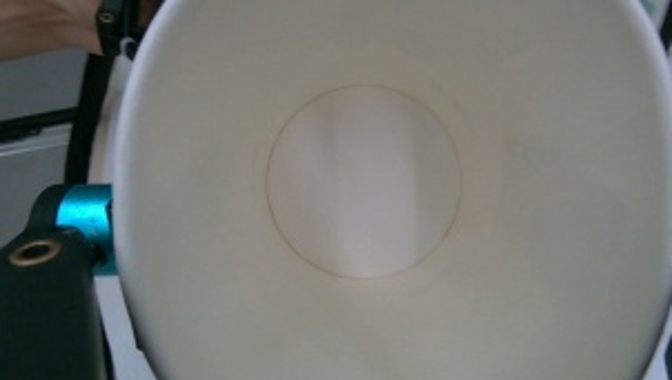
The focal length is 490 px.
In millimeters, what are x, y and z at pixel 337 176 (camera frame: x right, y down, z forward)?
(0, -3, 103)

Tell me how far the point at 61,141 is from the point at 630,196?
150.9cm

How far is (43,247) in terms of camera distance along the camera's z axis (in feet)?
0.217

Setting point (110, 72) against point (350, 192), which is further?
point (110, 72)

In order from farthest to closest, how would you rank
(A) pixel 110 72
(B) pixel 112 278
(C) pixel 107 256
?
(A) pixel 110 72 → (B) pixel 112 278 → (C) pixel 107 256

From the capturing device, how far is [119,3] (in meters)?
0.236

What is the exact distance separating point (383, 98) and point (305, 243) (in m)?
0.036

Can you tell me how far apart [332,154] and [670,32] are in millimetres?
161

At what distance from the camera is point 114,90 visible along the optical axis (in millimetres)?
400

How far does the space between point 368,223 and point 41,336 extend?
0.067 m

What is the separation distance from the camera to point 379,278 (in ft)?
0.340

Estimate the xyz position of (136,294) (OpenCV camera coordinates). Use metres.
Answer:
(-0.028, 0.015, 0.067)

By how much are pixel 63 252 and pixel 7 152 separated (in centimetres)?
154.4

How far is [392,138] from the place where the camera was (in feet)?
0.339

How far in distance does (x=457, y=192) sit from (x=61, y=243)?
0.074 metres

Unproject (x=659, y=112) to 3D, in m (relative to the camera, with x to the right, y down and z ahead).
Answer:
(0.048, -0.012, 0.072)

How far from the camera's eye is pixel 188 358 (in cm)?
6.9

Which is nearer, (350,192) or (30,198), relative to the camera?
(350,192)

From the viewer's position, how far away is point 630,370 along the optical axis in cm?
6.8

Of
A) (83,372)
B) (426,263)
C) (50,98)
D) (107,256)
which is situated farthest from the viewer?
(50,98)

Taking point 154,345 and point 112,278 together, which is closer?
point 154,345

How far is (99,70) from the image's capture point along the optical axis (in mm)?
386

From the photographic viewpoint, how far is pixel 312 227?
0.104 metres
